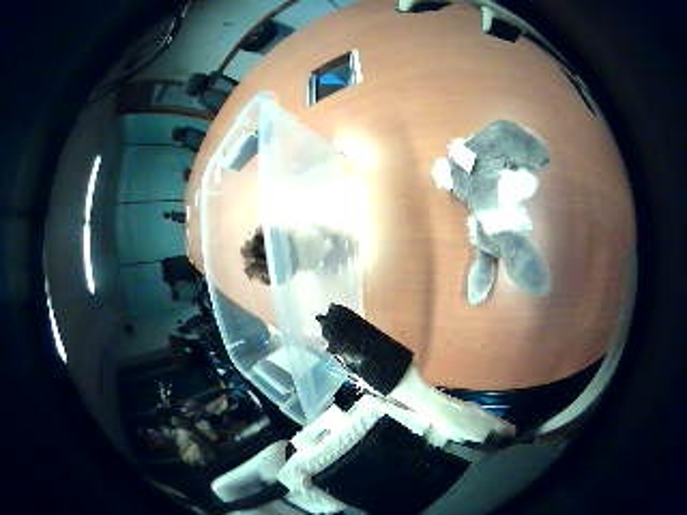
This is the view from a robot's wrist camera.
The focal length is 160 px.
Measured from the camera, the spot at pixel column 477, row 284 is 16.4 centimeters away.
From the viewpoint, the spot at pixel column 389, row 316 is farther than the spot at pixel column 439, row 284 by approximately 4.9 centimeters.
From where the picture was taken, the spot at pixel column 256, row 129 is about 19.1 centimeters away.
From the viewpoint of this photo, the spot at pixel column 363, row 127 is 24.3 centimeters away.
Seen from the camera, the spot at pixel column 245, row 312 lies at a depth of 34.2 centimeters.
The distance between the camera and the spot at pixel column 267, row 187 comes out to 12.1 centimeters.
